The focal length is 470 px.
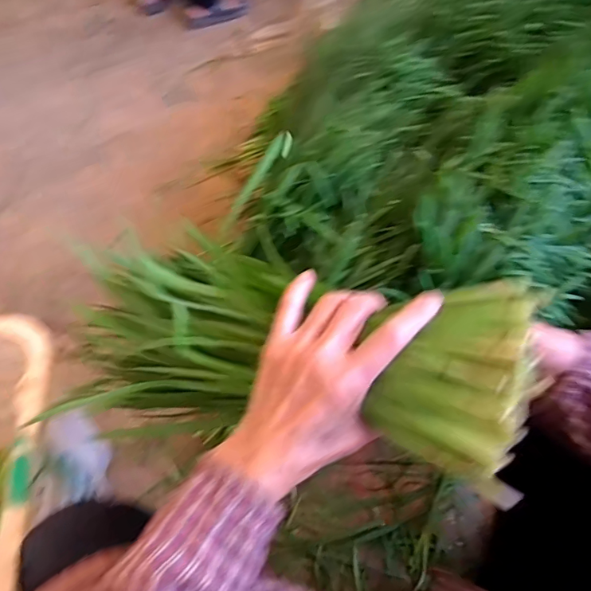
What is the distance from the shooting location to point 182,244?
1145 mm

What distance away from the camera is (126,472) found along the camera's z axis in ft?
2.724

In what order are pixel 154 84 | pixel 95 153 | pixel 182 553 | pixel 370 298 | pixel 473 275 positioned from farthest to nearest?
pixel 154 84
pixel 95 153
pixel 473 275
pixel 370 298
pixel 182 553

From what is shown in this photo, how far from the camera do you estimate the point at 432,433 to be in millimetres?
273

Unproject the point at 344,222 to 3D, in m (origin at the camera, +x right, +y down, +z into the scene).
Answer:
(0.077, -0.115, 0.744)

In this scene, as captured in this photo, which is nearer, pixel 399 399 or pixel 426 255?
pixel 399 399

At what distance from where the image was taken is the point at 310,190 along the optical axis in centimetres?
72.6

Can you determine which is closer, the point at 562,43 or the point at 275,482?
the point at 275,482

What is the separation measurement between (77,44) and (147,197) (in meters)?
0.898

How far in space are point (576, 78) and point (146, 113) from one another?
1.106 metres

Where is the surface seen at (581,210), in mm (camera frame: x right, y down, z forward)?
(411, -122, 676)

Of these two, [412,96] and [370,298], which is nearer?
[370,298]

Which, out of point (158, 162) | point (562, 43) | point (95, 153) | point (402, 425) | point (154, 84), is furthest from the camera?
point (154, 84)

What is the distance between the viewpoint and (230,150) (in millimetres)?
1241

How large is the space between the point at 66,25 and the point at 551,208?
176.2cm

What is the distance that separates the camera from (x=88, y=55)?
62.40 inches

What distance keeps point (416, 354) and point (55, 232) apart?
1169 mm

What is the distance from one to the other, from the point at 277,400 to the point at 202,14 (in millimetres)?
1744

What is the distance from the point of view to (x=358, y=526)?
76.9 cm

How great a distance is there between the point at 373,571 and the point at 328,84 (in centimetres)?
85.2

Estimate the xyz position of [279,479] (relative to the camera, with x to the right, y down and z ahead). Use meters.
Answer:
(-0.009, 0.110, 0.282)

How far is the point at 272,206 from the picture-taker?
74.6 cm

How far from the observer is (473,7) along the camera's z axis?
40.32 inches
